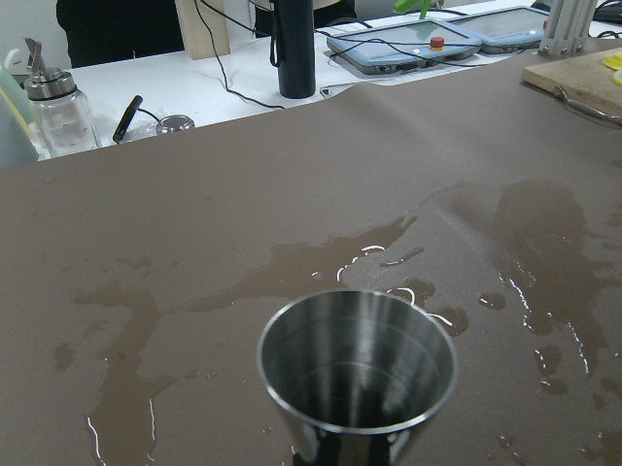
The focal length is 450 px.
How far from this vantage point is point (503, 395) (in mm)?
254

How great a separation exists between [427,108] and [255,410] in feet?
1.422

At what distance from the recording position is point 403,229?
1.222ft

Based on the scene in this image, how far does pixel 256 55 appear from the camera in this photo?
3.550 feet

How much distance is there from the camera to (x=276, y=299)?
12.43 inches

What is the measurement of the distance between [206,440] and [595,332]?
0.801 feet

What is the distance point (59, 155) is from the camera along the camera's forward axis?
21.14 inches

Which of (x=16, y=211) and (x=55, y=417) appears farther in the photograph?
(x=16, y=211)

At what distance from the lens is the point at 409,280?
32.7 centimetres

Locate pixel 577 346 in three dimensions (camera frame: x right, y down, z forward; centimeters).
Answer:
(16.4, 6.8, 27.8)

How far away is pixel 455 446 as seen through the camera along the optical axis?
23.2 cm

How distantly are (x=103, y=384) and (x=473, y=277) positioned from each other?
0.835 ft

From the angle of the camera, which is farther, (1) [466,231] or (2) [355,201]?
(2) [355,201]

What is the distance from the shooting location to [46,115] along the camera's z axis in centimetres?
51.0

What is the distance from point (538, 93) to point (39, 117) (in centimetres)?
60.9

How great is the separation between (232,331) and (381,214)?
0.551 feet

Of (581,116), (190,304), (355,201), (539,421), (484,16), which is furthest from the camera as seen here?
(484,16)

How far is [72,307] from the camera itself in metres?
0.316

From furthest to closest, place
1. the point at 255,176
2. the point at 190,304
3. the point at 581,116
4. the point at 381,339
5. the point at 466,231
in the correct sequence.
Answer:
the point at 581,116 > the point at 255,176 > the point at 466,231 > the point at 190,304 > the point at 381,339

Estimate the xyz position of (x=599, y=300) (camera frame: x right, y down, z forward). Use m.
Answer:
(0.195, 0.044, 0.306)

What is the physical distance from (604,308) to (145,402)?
0.297 meters

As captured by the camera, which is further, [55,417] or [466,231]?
[466,231]

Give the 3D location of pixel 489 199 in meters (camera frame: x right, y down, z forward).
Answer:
(0.158, -0.032, 0.402)
